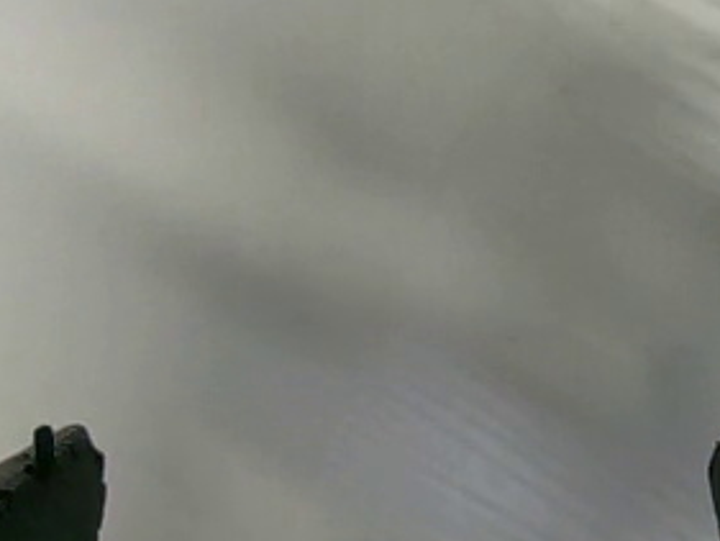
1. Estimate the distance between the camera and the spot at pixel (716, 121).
The depth is 18cm.
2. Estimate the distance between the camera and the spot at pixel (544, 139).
The depth is 19cm.
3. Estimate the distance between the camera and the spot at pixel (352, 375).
The depth is 20cm.
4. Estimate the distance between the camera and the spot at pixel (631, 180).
The depth is 18cm.
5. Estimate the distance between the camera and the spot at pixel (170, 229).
The depth is 21cm.
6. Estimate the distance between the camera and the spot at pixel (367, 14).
The depth is 19cm.
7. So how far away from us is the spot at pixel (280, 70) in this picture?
Maybe 20cm.
